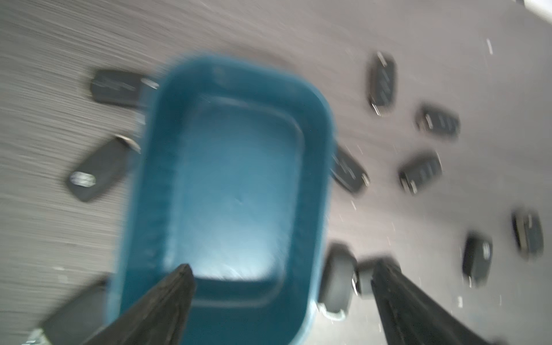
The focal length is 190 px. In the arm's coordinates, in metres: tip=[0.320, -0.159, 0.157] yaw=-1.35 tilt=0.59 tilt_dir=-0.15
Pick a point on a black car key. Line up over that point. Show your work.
Black car key: at (104, 167)
Going straight down, the gripper lands at: (253, 221)
Error right in the picture: about -0.148 m
Error up in the picture: about 0.059 m
Picture right, in the arm's axes = (cos(yaw), sin(yaw)) = (cos(-1.35), sin(-1.35)) = (0.219, -0.976)
Picture up, in the arm's axes = (-sin(yaw), cos(yaw)) = (0.976, 0.219)
Move = error right * picture right + error up * picture up = -0.148 * (0.219, -0.976) + 0.059 * (0.976, 0.219) = (0.025, 0.157) m
Goal = tip + move = (0.320, -0.159) + (0.025, 0.157) = (0.345, -0.002) m
Length of the move = sqrt(0.025^2 + 0.157^2) = 0.159 m
Lined up to begin with (within 0.02 m)? 0.159 >= 0.02, so no
